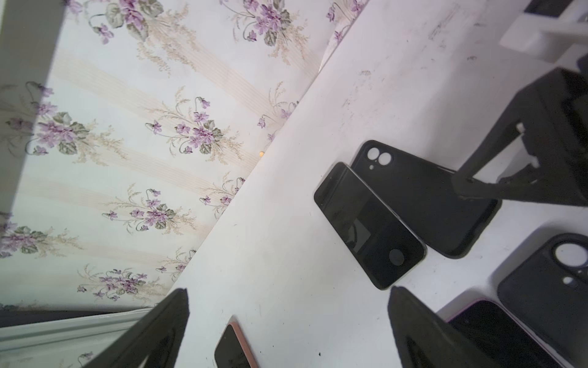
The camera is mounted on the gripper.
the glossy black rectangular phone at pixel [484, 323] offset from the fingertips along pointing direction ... 4.1 cm
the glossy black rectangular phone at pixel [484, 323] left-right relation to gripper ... right
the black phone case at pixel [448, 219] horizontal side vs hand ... right
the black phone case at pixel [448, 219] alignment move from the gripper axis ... right: 16.3 cm / down: 3.8 cm
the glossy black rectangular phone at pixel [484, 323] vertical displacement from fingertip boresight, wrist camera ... down: 8.9 cm
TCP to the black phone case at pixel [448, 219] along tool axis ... 10.8 cm
